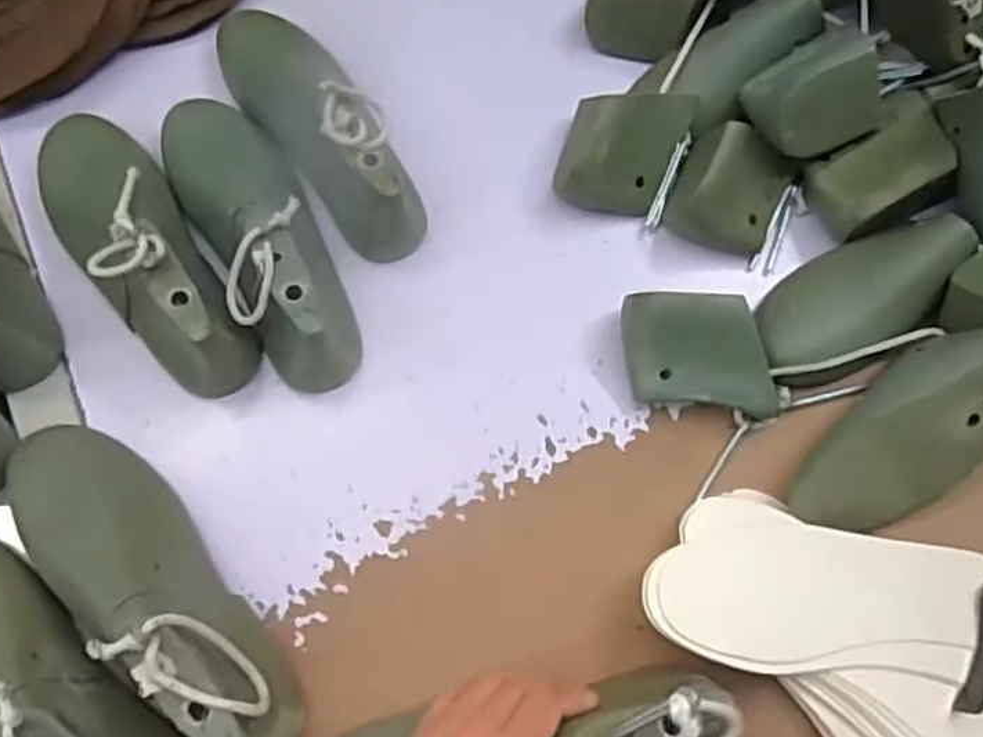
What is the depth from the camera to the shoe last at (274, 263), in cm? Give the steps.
Edges: (196, 99), (335, 390)
Physical span across the view ≈ 22.9 cm
Span in pixels = sqrt((335 - 196)^2 + (390 - 99)^2) = 322 px
Focal length ≈ 830 px
Distance from the camera = focal length * physical span / span in pixels = 830 * 22.9 / 322 = 59.0 cm
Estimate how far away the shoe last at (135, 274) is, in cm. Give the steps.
Edges: (62, 117), (221, 399)
Physical span across the view ≈ 22.2 cm
Span in pixels = sqrt((221 - 62)^2 + (399 - 117)^2) = 324 px
Distance from the camera = focal length * physical span / span in pixels = 830 * 22.2 / 324 = 56.9 cm
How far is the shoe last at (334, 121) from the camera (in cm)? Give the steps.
Edges: (232, 13), (419, 248)
Physical span across the view ≈ 22.4 cm
Span in pixels = sqrt((419 - 232)^2 + (248 - 13)^2) = 300 px
Distance from the camera = focal length * physical span / span in pixels = 830 * 22.4 / 300 = 62.0 cm
